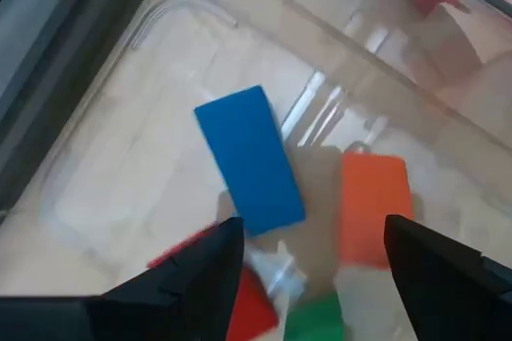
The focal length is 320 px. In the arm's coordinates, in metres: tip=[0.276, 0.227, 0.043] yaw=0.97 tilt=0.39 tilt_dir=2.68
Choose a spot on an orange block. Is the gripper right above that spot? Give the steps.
Orange block: at (376, 191)
Spot straight below the gripper: (310, 222)
Gap right in the picture ≈ 0.029 m
Gap up in the picture ≈ 0.015 m
Picture right, in the arm's axes = (cos(yaw), sin(yaw)) = (cos(0.97), sin(0.97)) = (0.565, 0.825)
Picture up, in the arm's axes = (-sin(yaw), cos(yaw)) = (-0.825, 0.565)
Move = gap right · picture right + gap up · picture up = 0.029 · (0.565, 0.825) + 0.015 · (-0.825, 0.565) = (0.004, 0.032) m
New position = tip + move = (0.276, 0.227) + (0.004, 0.032) = (0.280, 0.259) m
Length of the move = √(0.004² + 0.032²) = 0.032 m
Lined up (within 0.02 m)? 0.032 ≥ 0.02, so no
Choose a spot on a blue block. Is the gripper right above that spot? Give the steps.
Blue block: at (236, 119)
Spot straight below the gripper: (310, 222)
Gap right in the picture ≈ -0.032 m
Gap up in the picture ≈ 0.046 m
Picture right, in the arm's axes = (cos(yaw), sin(yaw)) = (cos(0.97), sin(0.97)) = (0.565, 0.825)
Picture up, in the arm's axes = (-sin(yaw), cos(yaw)) = (-0.825, 0.565)
Move = gap right · picture right + gap up · picture up = -0.032 · (0.565, 0.825) + 0.046 · (-0.825, 0.565) = (-0.056, 0.000) m
New position = tip + move = (0.276, 0.227) + (-0.056, 0.000) = (0.220, 0.227) m
Length of the move = √((-0.056)² + 0.000²) = 0.056 m
Lined up (within 0.02 m)? 0.056 ≥ 0.02, so no
